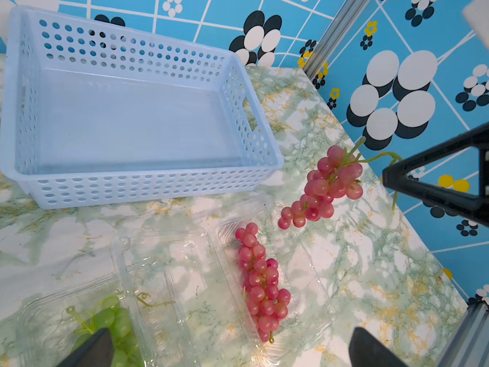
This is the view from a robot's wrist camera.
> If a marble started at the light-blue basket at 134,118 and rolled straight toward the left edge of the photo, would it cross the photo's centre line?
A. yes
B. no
B. no
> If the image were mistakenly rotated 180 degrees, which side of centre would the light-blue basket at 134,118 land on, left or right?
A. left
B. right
B. right
